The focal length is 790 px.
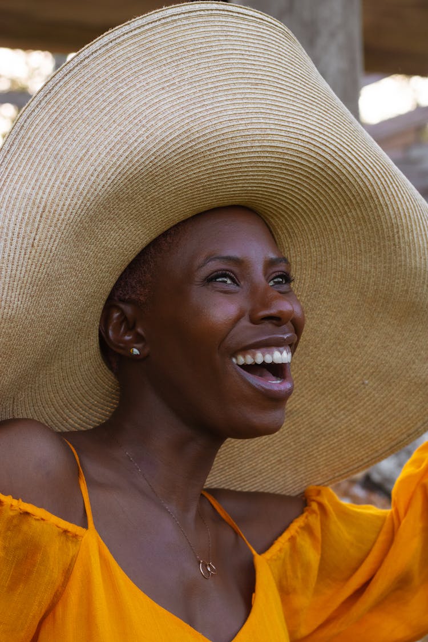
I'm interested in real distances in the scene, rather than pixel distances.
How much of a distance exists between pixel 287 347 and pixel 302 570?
747 mm

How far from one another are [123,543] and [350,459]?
0.91m

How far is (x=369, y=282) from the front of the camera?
7.20 ft

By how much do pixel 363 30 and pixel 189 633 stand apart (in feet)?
10.5

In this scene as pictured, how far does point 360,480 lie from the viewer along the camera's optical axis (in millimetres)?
5062

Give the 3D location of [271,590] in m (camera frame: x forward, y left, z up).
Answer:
(2.05, -0.15, -0.70)

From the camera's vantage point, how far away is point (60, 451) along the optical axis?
5.45 feet

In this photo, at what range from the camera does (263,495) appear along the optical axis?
2314 millimetres

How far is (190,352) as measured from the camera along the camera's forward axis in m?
1.78

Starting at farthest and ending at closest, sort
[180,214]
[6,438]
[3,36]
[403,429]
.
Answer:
1. [3,36]
2. [403,429]
3. [180,214]
4. [6,438]

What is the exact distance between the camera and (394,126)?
26.1 ft

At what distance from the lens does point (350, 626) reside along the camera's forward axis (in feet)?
7.67

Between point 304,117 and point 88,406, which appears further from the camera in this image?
point 88,406

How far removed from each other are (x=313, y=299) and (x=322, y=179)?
0.43 m

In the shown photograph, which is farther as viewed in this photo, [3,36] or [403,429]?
[3,36]

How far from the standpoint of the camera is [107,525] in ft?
5.65

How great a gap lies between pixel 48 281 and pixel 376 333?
1.05 metres

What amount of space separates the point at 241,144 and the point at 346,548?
1.22 meters

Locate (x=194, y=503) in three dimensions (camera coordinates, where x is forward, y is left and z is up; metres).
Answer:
(2.01, 0.05, -0.46)

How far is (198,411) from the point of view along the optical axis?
182 centimetres

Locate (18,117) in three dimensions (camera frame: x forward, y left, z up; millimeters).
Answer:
(1553, 385, 401)

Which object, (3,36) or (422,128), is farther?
(422,128)

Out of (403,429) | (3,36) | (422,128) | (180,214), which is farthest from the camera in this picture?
(422,128)
